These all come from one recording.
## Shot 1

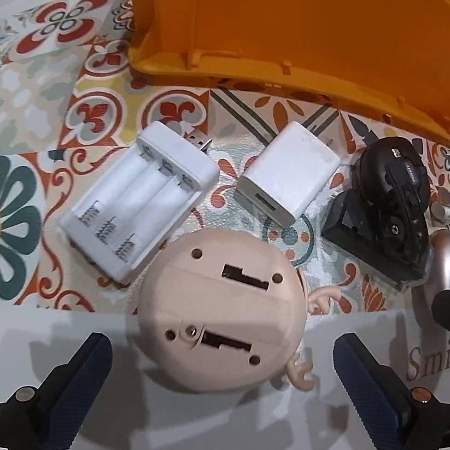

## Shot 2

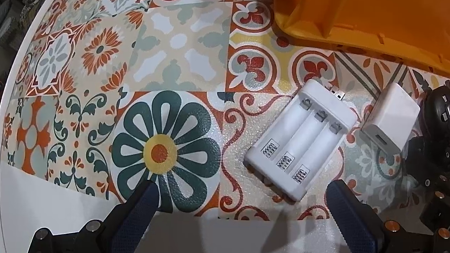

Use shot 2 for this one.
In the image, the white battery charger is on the right.
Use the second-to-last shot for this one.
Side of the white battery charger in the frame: left.
